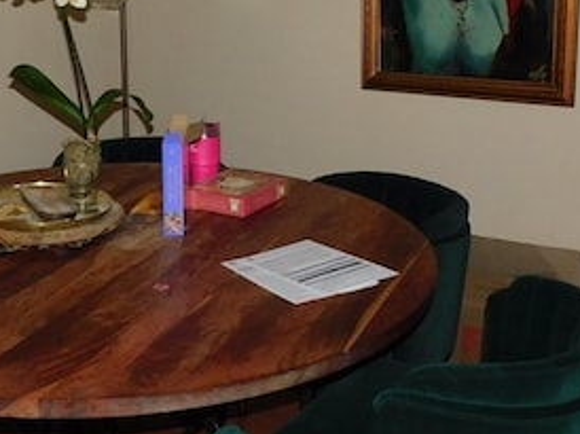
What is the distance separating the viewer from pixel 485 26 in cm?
334

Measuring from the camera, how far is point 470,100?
3.44m

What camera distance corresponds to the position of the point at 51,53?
381 centimetres

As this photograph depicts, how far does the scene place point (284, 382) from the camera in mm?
1579

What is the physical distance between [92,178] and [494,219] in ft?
5.49

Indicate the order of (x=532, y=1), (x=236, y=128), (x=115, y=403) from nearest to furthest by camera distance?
(x=115, y=403)
(x=532, y=1)
(x=236, y=128)

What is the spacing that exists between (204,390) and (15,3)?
8.37 ft

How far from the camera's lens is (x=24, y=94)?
3.71 m

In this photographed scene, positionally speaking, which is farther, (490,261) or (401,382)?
(490,261)

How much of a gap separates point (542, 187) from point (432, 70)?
1.81 feet

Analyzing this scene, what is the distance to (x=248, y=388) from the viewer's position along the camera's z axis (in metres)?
1.55

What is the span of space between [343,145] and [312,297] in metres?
1.92

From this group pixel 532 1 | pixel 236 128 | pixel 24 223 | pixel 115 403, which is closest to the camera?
pixel 115 403

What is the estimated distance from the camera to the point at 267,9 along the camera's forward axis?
12.3 feet

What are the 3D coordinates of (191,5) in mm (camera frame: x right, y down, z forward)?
(-416, -904, 3947)

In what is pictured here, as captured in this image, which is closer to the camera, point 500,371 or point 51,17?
point 500,371

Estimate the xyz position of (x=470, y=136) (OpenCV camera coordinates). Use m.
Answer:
(0.64, -0.29, 3.47)

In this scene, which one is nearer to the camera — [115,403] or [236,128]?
[115,403]

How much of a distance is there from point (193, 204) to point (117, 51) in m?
1.90

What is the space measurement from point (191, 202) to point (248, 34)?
154 centimetres

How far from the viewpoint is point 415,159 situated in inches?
142

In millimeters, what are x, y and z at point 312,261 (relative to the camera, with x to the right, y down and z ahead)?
(44, 94, 2071)

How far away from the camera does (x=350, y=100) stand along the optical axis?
368cm
